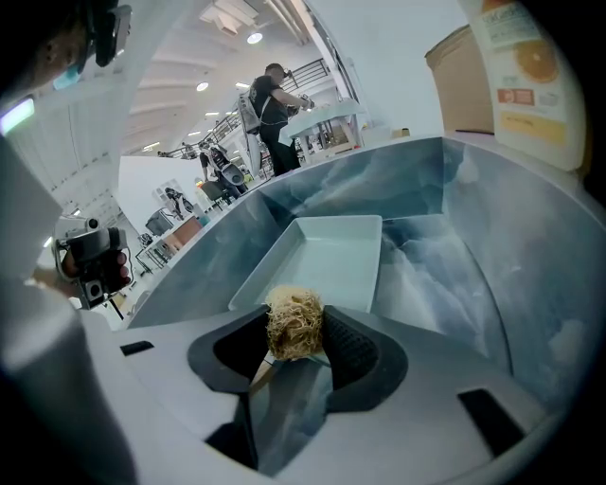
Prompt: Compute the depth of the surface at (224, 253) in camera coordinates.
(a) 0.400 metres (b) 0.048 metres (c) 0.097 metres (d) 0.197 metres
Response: d

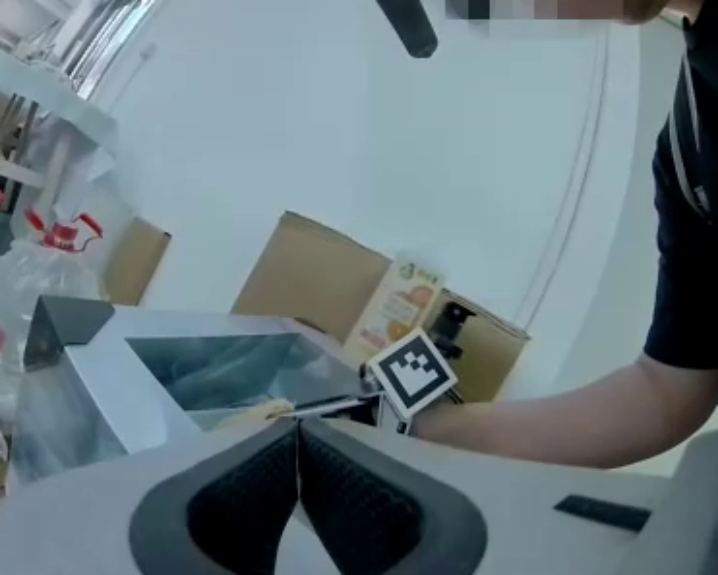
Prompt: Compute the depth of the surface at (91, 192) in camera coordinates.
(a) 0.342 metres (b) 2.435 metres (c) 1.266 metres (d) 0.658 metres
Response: d

